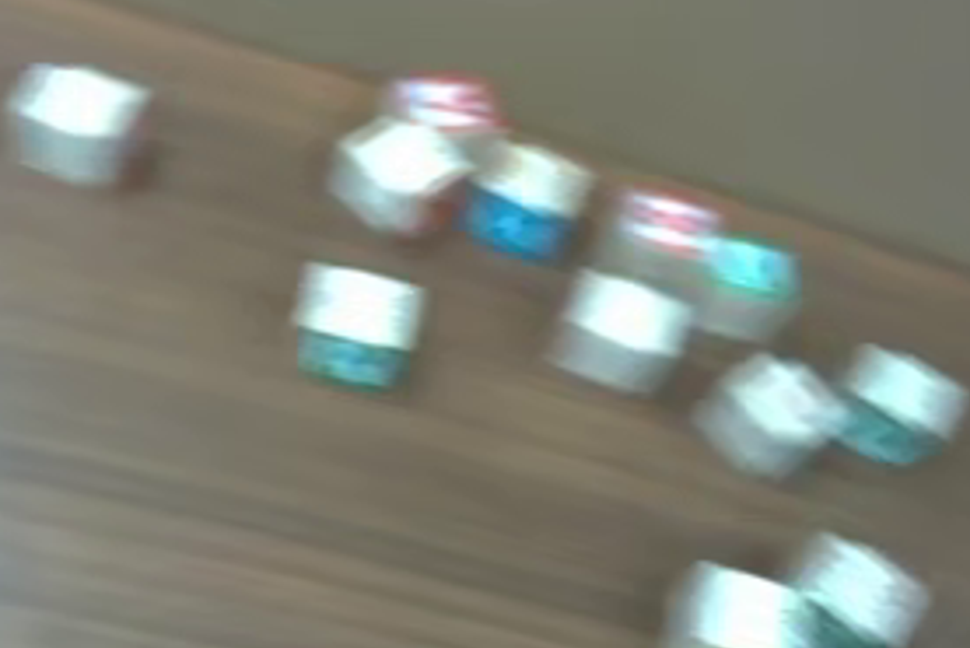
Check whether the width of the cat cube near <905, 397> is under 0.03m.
no
